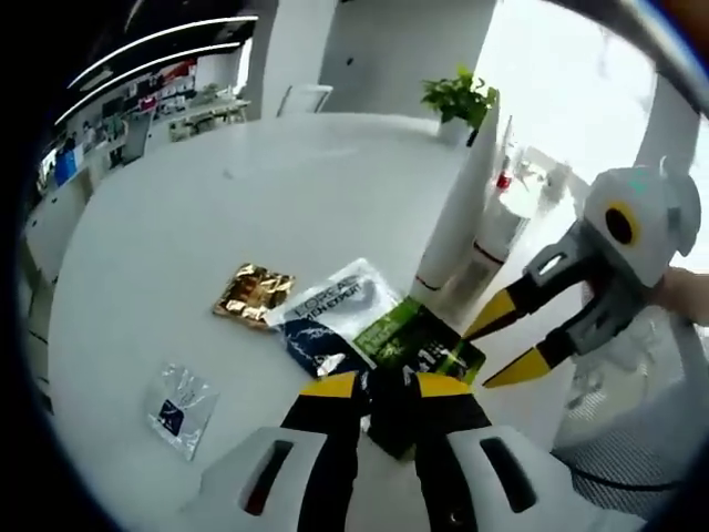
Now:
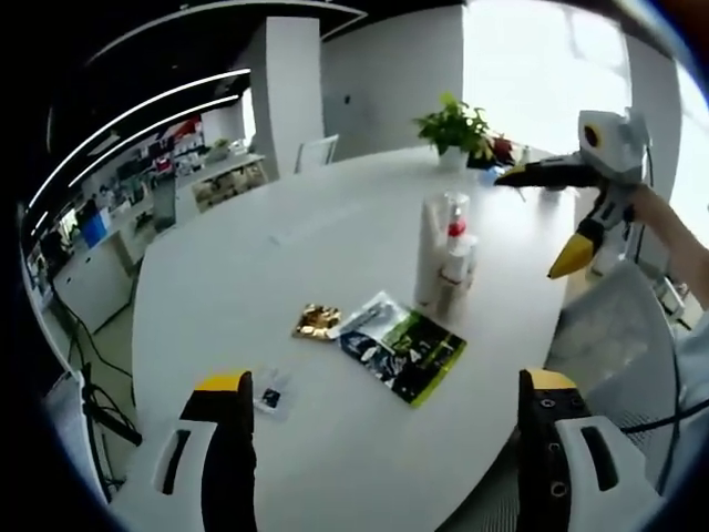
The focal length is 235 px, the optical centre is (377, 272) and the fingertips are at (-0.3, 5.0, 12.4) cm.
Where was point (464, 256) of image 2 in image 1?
[524, 220]
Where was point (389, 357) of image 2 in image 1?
[365, 373]
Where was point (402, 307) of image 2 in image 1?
[392, 288]
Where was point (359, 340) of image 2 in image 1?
[316, 336]
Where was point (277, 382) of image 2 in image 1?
[182, 392]
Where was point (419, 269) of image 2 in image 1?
[440, 230]
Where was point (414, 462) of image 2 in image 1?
out of view
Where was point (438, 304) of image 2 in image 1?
[454, 290]
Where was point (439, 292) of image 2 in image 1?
[461, 271]
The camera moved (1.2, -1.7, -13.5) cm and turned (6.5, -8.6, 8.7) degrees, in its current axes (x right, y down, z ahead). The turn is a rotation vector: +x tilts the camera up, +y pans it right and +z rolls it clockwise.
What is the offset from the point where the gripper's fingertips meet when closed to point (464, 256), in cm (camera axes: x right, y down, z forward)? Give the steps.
Match in image 1: (524, 220)
Lens distortion: too large to triangulate
Depth ≈ 26.0 cm
Right of the camera ≈ 10.2 cm
Down from the camera ≈ -1.9 cm
Offset = (right, down, depth) - fingertips = (10.2, -1.9, 26.0) - (-0.3, 5.0, 12.4) = (10.5, -6.9, 13.6) cm
Between the fingers? no
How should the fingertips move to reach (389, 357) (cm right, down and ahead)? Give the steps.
Match in image 1: (365, 373)
Lens distortion: small
Without the rotation = (365, 373) rotated by (-6.5, 8.6, -8.7) degrees = (419, 405)
Disparity in y = 405 - 357 = 48 px
Pixels from centre = 405 - 272 = 133 px
Depth = (focal length * move down - pixels from centre * move ahead) / disparity = (235 * (-1.7) - 133 * (-13.5)) / 48 = (-399.5 - (-1795.5)) / 48 = 1396 / 48 = 29.1 cm
Right of the camera ≈ 1.6 cm
Down from the camera ≈ 11.0 cm
Offset = (right, down, depth) - fingertips = (1.6, 11.0, 29.1) - (-0.3, 5.0, 12.4) = (1.9, 6.0, 16.7) cm
Between the fingers? no
